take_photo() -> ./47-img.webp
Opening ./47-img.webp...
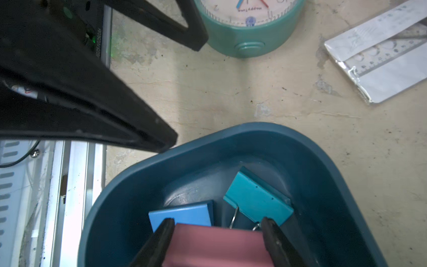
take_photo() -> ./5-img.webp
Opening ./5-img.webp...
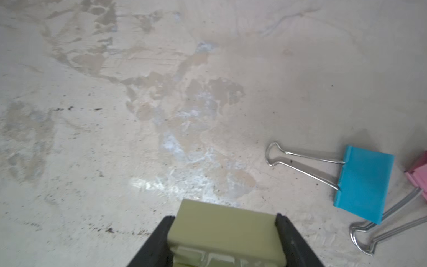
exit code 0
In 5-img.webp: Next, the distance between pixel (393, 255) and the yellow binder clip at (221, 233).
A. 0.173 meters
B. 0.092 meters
A.
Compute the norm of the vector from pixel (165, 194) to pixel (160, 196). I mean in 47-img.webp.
0.005 meters
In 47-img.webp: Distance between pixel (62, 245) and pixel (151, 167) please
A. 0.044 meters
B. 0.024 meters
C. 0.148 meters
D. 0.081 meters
C.
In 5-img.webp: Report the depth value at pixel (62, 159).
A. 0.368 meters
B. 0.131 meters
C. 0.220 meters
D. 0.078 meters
C.
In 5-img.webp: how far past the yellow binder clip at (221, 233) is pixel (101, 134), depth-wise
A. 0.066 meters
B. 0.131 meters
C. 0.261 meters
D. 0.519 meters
B.
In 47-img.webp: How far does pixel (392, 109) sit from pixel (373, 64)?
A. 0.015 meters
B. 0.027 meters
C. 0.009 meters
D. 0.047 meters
D.
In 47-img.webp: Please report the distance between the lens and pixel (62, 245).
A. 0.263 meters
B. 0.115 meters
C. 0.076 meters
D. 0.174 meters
D.
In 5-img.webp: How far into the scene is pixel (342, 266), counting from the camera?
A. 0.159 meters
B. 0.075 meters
A.
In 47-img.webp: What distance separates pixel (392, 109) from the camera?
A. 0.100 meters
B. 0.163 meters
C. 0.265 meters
B.
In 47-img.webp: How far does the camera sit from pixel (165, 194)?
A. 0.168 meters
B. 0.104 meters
A.
